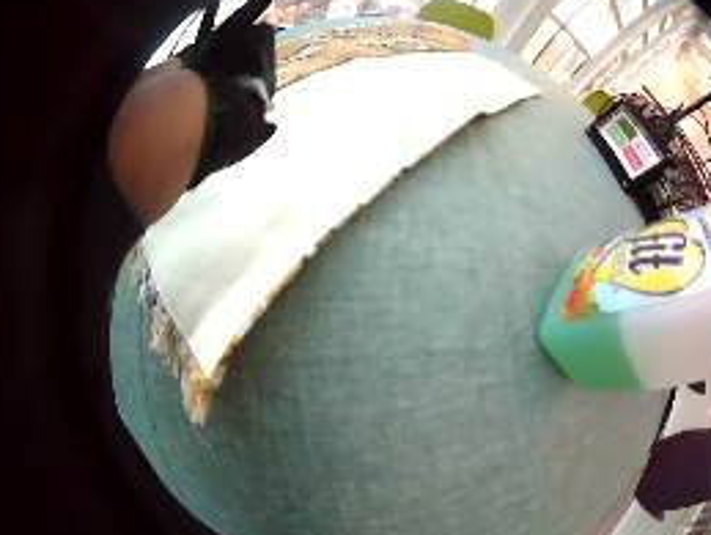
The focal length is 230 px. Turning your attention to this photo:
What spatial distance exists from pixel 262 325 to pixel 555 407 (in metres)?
0.15

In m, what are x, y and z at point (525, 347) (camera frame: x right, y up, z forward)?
(0.081, -0.041, 0.084)

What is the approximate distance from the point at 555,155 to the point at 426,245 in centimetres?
18.1

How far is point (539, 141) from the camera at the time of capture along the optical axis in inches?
5.48

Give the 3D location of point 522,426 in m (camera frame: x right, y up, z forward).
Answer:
(0.075, -0.082, 0.070)

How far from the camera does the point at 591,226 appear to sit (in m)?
0.11

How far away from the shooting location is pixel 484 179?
0.12 meters

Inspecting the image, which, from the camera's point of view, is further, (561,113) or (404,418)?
(561,113)

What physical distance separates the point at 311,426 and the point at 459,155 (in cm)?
17.1

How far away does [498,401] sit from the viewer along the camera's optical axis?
77 millimetres

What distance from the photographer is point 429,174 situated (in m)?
0.12

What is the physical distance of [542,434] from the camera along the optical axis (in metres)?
0.07

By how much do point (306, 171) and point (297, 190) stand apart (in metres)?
0.01

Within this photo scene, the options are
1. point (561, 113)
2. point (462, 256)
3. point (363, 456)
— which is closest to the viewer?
point (363, 456)

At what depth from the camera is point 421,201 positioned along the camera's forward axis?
112 mm

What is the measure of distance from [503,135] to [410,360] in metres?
0.18

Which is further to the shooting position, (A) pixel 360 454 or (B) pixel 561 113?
(B) pixel 561 113

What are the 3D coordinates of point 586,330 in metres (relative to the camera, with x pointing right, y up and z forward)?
(0.091, -0.027, 0.054)

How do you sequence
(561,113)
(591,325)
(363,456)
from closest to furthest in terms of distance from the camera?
1. (591,325)
2. (363,456)
3. (561,113)

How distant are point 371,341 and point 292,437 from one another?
0.190ft

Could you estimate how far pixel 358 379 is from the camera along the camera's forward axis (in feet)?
0.29

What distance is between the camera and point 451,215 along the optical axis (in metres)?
0.11
